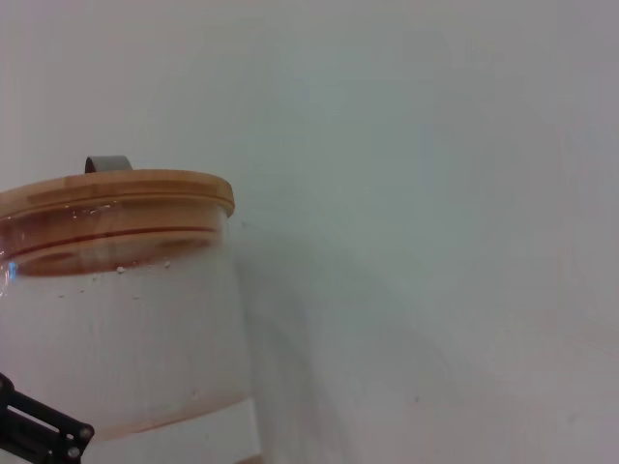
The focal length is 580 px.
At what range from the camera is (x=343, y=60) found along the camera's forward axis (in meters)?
0.458

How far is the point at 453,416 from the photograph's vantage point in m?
0.397

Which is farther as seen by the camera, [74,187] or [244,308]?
[244,308]

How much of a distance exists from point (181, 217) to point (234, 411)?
11.3cm

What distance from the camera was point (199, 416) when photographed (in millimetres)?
314

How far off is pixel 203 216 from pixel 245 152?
0.149 metres

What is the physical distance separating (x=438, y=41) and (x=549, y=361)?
0.239m

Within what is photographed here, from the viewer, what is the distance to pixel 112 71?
52.9 centimetres

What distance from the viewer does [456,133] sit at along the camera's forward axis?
0.421 metres

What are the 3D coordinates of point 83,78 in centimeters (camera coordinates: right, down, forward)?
(-21.2, -14.2, 53.8)

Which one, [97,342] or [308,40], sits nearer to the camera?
[97,342]

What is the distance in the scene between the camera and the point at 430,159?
1.389ft

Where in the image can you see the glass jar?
(126, 330)

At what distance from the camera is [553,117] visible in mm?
402

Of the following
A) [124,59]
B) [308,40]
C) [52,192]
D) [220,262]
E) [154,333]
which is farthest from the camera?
[124,59]

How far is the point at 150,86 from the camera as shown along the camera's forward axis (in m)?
0.513

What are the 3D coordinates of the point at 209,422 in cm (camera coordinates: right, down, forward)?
(-5.7, 10.1, 31.6)

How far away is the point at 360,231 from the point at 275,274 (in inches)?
2.95
